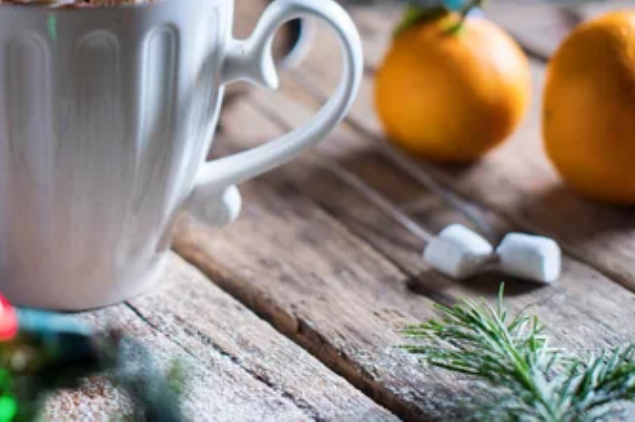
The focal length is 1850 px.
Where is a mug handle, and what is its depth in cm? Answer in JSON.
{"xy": [263, 71], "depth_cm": 51.0}
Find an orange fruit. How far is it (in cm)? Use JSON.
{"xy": [451, 86], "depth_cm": 59.6}
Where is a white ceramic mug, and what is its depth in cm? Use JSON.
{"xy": [90, 126], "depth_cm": 49.1}
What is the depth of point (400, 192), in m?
0.594
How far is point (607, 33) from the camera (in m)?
0.577
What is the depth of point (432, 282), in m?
0.539
